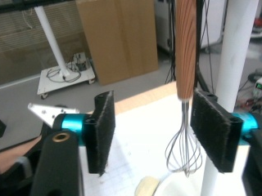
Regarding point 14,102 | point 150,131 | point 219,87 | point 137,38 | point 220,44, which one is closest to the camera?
point 219,87

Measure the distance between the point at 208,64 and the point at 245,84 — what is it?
551mm

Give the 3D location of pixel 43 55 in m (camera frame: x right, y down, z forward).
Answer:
(-1.168, -0.566, 2.402)

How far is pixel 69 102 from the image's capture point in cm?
188.1

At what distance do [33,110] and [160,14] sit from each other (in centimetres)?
215.0

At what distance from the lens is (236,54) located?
0.449 feet

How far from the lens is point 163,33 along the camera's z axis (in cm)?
225.6

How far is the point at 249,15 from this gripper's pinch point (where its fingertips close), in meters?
0.095

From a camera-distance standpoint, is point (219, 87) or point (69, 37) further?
point (69, 37)

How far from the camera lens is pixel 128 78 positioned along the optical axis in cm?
210.7

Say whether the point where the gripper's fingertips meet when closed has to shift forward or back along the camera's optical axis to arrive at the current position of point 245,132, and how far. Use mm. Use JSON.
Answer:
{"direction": "back", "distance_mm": 40}

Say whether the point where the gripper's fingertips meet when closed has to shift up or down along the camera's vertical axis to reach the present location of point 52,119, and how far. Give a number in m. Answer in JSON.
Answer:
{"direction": "down", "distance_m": 0.035}

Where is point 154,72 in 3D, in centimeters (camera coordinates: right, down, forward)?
(28.4, -31.3, 215.0)

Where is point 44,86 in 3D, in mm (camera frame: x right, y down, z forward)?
(-1015, -140, 2112)

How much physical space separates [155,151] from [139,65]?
1.676m

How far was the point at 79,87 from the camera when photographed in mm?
2099

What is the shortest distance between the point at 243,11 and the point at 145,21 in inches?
73.06

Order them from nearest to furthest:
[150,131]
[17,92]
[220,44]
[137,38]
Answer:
[150,131], [137,38], [17,92], [220,44]

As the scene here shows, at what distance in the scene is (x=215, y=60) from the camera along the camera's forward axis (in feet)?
7.132

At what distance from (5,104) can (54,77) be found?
0.619 meters

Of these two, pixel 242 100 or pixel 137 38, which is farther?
pixel 137 38

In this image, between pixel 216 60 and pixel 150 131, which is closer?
pixel 150 131

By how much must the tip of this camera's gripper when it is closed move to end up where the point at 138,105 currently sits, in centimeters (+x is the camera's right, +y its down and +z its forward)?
(1.9, 2.4, 58.0)

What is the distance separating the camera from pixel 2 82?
2408mm

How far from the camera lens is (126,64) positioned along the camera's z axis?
2016 mm

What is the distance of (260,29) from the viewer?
7.465 feet

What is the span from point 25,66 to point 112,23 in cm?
143.6
